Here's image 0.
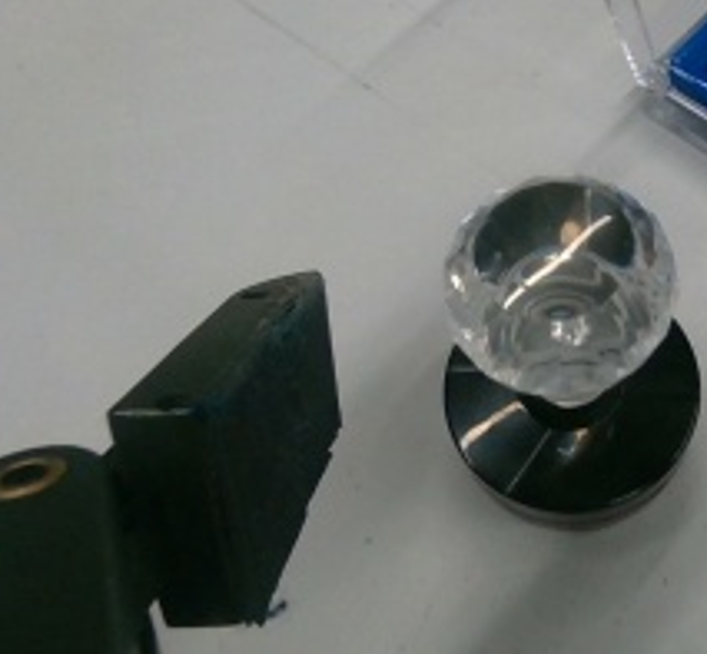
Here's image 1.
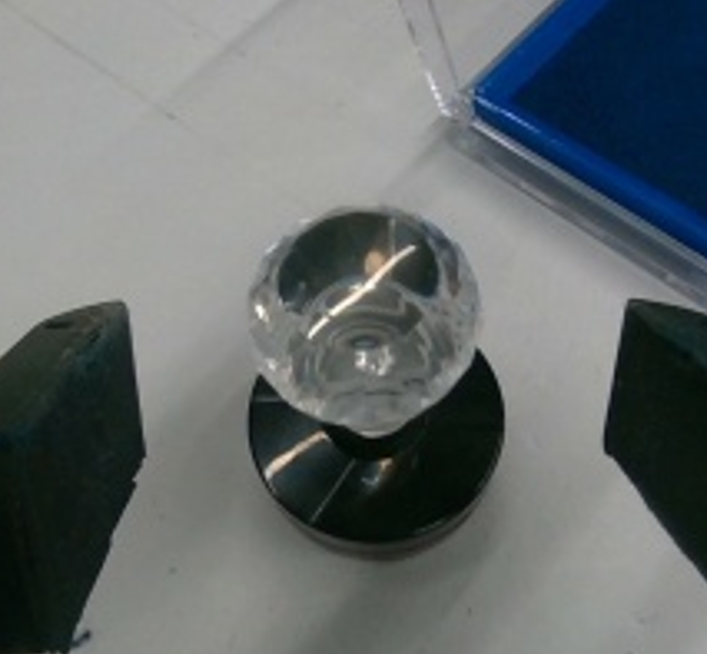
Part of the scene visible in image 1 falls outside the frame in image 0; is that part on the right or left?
right
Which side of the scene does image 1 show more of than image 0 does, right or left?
right
